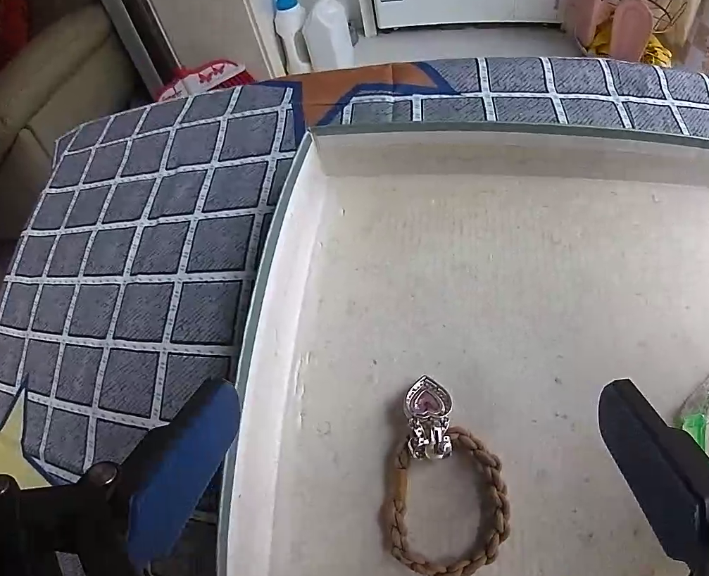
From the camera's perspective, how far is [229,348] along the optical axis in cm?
19.9

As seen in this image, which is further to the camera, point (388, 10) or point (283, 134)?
point (388, 10)

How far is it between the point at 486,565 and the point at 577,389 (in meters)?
0.079

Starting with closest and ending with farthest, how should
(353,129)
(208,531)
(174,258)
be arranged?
(208,531), (353,129), (174,258)

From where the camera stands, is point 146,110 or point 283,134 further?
point 146,110

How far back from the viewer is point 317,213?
218 millimetres

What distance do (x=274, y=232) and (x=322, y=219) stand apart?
0.041 m

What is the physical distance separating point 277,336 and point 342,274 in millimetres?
44

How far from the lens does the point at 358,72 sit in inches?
10.29

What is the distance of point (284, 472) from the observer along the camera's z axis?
16.6cm

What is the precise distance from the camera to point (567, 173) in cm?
19.7

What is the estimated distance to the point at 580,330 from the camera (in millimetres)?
164

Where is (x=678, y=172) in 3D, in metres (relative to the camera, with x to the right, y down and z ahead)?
(0.169, -0.060, 0.176)

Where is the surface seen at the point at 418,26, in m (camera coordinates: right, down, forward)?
(0.176, -0.806, 1.158)

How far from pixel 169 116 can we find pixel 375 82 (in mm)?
159

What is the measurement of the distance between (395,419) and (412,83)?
198 millimetres

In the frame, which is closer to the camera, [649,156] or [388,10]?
[649,156]

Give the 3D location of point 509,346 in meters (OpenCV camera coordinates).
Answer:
(0.063, 0.024, 0.169)

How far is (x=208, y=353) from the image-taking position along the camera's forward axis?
200mm

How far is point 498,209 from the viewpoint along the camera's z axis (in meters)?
0.199

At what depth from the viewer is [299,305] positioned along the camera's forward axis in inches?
7.74

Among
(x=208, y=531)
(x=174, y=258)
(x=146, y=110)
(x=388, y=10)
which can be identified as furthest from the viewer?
(x=388, y=10)

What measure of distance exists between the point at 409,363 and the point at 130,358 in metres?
0.146
